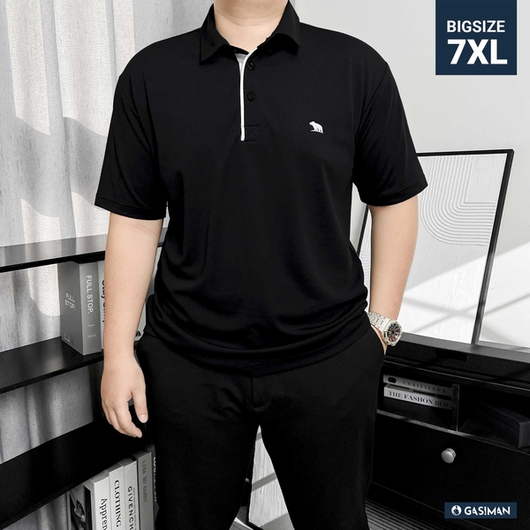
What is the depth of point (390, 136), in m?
0.945
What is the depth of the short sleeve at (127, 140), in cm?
101.0
